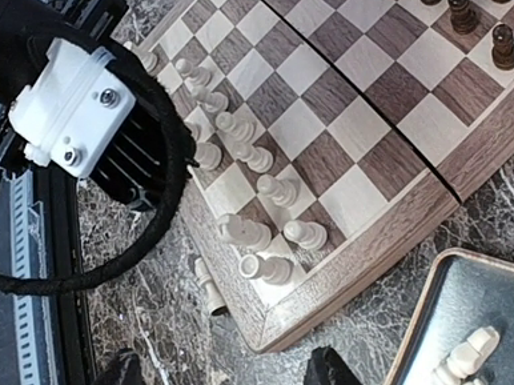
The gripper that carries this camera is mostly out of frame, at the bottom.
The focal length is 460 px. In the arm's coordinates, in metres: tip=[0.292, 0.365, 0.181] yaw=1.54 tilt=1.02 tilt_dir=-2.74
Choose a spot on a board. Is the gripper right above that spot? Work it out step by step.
Board: pixel (388, 111)
Spot straight below the gripper: (397, 343)
Gap right in the image ~ 0.013 m
Gap up in the image ~ 0.125 m
Image right, in the arm's axes = (cos(yaw), sin(yaw)) = (cos(1.54), sin(1.54)) = (0.031, 1.000)
Image up, in the arm's axes = (-sin(yaw), cos(yaw)) = (-1.000, 0.031)
Move = gap right * image right + gap up * image up = 0.013 * (0.031, 1.000) + 0.125 * (-1.000, 0.031) = (-0.125, 0.017) m
Target = tip + move = (0.292, 0.365) + (-0.125, 0.017) = (0.167, 0.382) m
Distance to move = sqrt((-0.125)**2 + 0.017**2) = 0.126 m
Lined up (within 0.02 m)? 0.126 >= 0.02, so no
